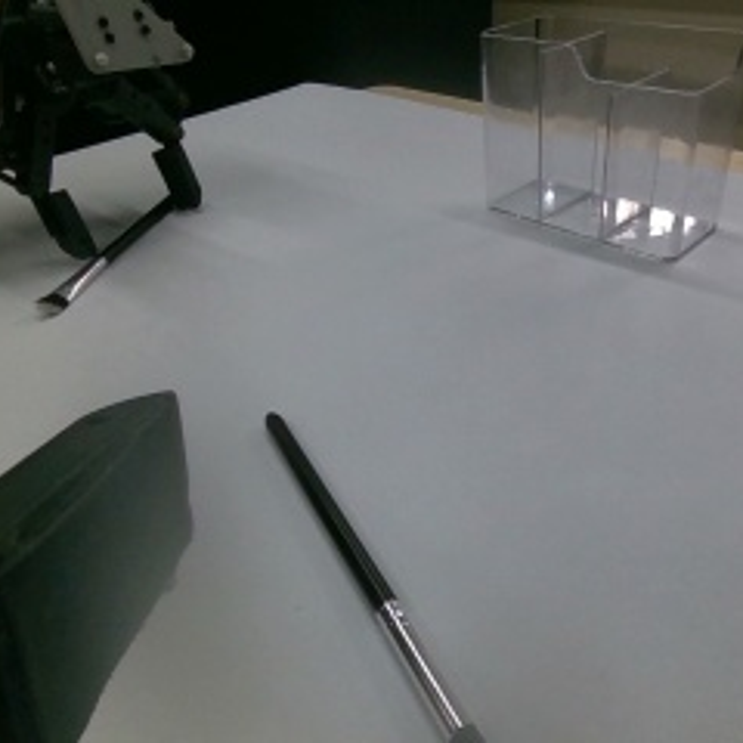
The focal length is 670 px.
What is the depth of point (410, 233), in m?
0.39
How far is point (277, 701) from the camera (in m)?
0.17
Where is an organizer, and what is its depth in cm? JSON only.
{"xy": [611, 94], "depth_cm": 32.1}
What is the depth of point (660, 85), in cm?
35.5
